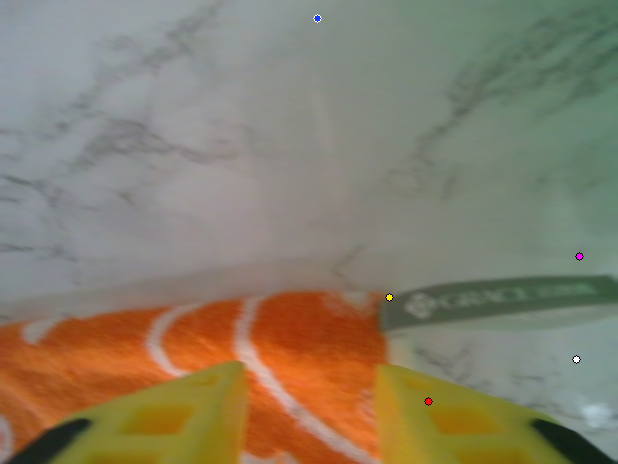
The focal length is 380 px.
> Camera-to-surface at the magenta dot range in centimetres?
10.6 centimetres.
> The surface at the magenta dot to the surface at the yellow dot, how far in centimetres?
5.4 centimetres.
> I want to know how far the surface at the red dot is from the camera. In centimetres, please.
7.1 centimetres.
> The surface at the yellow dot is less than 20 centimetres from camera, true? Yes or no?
Yes.
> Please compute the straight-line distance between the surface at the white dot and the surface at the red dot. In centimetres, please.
7.0 centimetres.
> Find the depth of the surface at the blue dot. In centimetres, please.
11.2 centimetres.
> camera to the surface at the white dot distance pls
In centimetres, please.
11.1 centimetres.
